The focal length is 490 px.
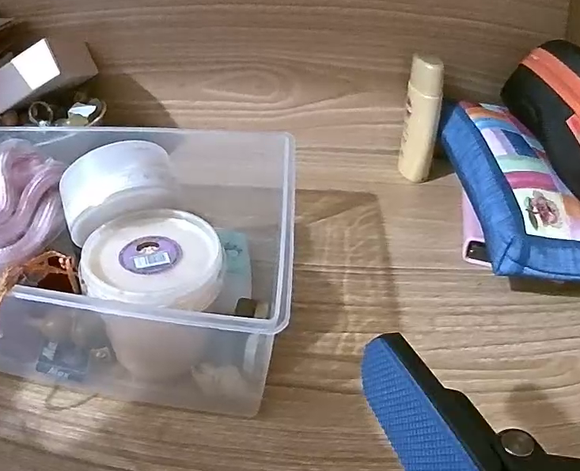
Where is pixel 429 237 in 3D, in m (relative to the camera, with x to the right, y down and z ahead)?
(0.100, 0.002, 0.338)

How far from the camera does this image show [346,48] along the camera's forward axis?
0.377 meters

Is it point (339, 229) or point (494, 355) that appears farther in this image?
point (339, 229)

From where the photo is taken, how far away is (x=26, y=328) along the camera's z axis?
18.7cm

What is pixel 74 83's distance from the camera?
36.1 centimetres

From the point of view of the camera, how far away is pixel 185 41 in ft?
1.223

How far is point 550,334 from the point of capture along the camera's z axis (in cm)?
26.7

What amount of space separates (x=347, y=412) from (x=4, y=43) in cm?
38.4

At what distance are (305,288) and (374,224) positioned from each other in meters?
0.085

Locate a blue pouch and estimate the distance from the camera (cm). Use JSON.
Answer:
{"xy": [528, 199], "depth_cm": 27.0}

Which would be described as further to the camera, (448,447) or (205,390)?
(205,390)

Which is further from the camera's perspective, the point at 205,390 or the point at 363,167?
the point at 363,167

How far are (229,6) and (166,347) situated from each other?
0.283 meters

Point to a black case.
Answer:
(576, 120)

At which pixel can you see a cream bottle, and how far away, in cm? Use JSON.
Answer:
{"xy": [422, 120], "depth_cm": 36.0}

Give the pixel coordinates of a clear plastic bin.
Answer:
(267,231)

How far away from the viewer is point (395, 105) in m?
0.405

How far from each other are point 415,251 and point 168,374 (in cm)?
19.3

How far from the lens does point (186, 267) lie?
0.207 meters

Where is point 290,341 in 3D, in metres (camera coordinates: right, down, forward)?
(0.001, 0.057, 0.259)

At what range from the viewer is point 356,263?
1.026ft
